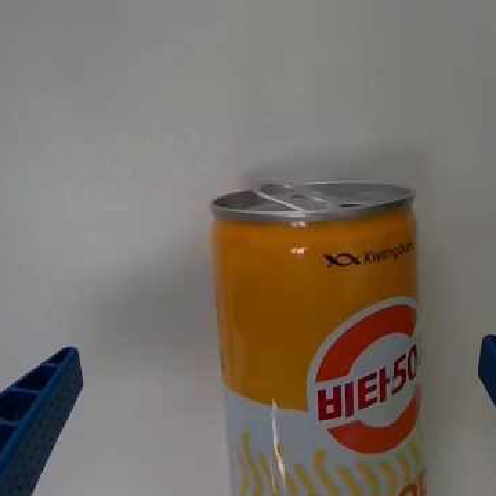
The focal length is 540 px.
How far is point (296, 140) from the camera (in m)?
0.165
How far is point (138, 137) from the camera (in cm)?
16.1
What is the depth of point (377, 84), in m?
0.165
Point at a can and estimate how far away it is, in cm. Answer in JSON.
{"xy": [318, 332], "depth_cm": 11.8}
